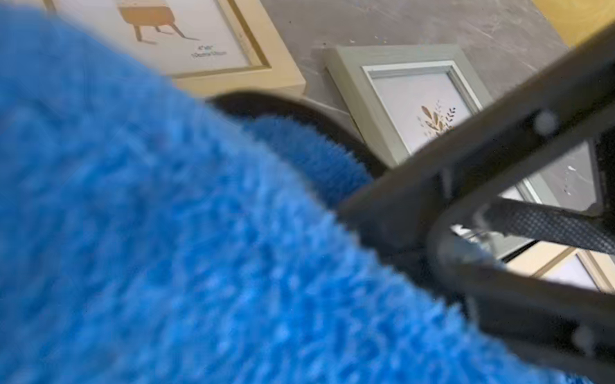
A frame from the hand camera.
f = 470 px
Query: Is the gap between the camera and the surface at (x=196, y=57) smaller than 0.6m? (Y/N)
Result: Y
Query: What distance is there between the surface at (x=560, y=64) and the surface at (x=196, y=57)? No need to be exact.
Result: Best guess: 31cm.
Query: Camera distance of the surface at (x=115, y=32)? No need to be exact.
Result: Approximately 32cm.
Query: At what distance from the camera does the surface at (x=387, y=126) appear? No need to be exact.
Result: Its depth is about 36cm.
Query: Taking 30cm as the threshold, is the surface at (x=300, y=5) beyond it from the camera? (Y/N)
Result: Y
